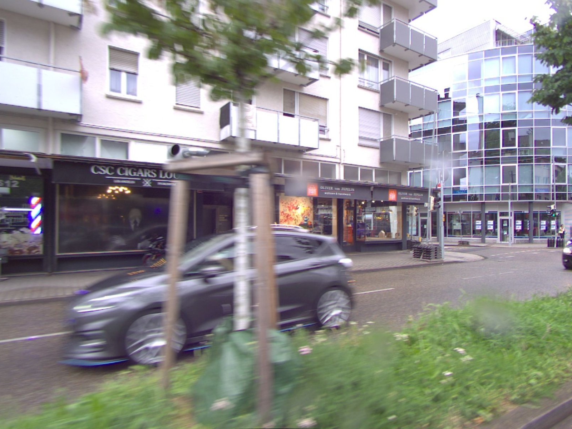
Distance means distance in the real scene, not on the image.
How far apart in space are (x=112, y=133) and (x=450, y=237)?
30.5 meters

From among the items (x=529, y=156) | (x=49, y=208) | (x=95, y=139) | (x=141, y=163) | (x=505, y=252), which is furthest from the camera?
(x=529, y=156)

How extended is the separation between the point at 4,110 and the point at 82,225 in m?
3.71

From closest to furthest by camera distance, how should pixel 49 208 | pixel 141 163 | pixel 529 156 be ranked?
pixel 141 163, pixel 49 208, pixel 529 156

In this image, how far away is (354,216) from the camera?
18374mm

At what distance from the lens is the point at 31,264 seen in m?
10.6

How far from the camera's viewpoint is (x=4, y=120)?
32.7 feet

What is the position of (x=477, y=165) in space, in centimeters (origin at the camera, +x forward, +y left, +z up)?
(3155, -1700, 418)

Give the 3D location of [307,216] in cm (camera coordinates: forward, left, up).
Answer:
(1823, -112, -8)

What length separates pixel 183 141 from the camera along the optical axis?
12.8 m

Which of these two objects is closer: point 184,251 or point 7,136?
point 184,251

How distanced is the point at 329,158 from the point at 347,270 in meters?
11.9

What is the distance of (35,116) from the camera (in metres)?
10.4

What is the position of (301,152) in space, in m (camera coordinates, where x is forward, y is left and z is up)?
(15.69, -0.67, 2.63)

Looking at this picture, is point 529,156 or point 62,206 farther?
point 529,156

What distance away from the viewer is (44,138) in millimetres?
10530

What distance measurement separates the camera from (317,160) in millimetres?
16345

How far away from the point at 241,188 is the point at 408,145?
1735 centimetres

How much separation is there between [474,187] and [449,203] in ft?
8.58

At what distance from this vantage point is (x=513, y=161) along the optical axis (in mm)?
30438

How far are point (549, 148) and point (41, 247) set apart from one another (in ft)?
120

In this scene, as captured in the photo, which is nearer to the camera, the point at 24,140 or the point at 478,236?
the point at 24,140

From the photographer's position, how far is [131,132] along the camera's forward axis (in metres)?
11.8
